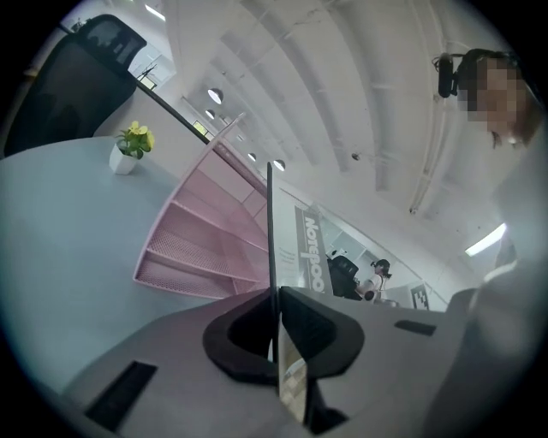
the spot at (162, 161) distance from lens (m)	0.47
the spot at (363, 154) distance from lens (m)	2.67
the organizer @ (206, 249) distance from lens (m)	0.21
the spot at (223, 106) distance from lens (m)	3.85
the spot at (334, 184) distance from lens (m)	3.92
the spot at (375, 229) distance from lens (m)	2.82
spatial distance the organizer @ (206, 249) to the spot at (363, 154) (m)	3.79
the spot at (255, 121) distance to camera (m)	4.11
